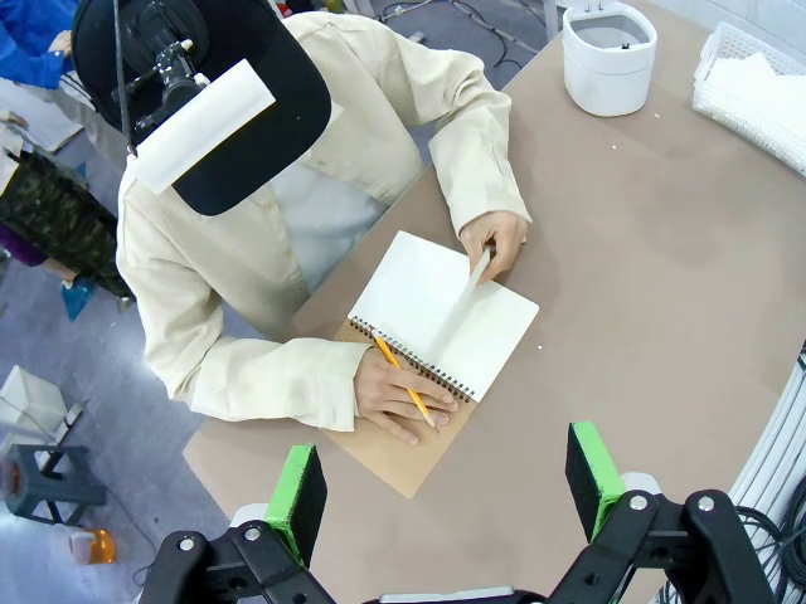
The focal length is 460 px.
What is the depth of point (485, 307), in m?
0.561
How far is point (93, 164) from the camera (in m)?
2.452
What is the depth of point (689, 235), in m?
0.521
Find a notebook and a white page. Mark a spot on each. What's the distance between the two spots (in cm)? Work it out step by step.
Notebook: pixel (441, 316), depth ≈ 57.1 cm
White page: pixel (477, 269), depth ≈ 52.8 cm
Difference across the image ≈ 6.8 cm
Depth difference = 57.1 − 52.8 = 4.3 cm
Total distance = √(difference across the image² + depth difference²) = √(6.8² + 4.3²) = 8.0 cm
